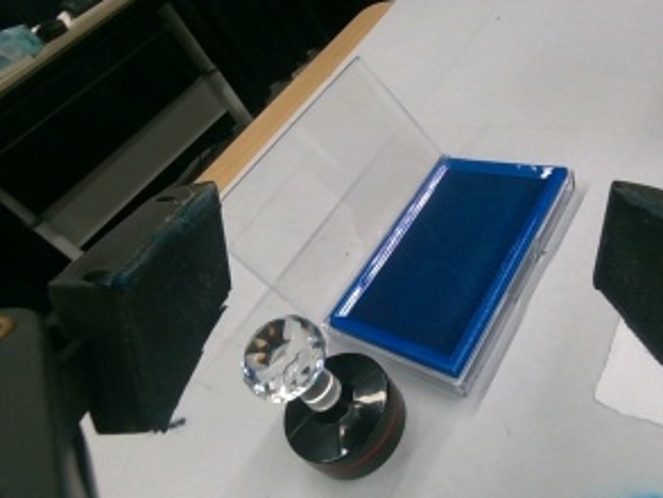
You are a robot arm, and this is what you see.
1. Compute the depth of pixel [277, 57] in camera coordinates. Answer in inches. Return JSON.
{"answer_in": 82.3}
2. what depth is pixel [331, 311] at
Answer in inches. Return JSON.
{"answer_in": 10.6}
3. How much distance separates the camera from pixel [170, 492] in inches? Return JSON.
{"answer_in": 10.4}
